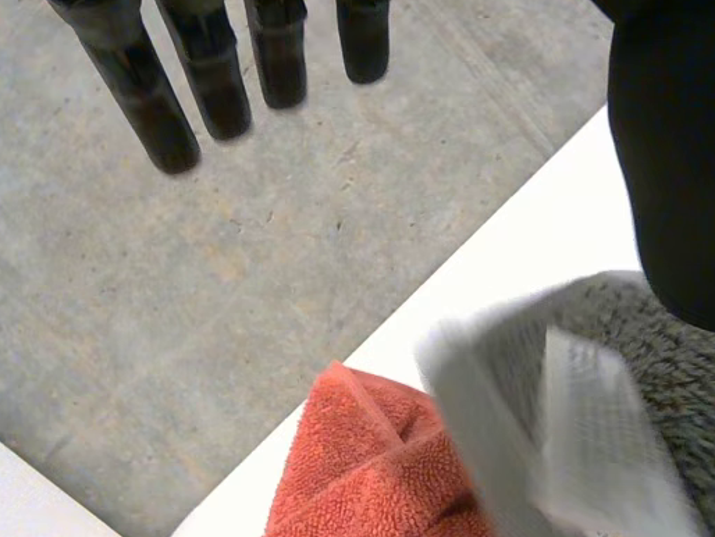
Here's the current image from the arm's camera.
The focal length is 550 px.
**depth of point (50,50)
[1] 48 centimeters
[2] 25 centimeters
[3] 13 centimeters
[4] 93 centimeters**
[1]

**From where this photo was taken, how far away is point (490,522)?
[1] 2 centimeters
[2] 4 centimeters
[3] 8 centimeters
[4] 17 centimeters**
[4]

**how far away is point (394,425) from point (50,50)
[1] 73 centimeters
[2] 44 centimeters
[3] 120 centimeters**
[2]

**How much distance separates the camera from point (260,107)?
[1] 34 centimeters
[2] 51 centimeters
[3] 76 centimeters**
[2]

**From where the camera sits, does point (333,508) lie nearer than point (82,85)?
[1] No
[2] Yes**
[2]

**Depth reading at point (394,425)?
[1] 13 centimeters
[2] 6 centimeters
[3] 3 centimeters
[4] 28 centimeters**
[4]

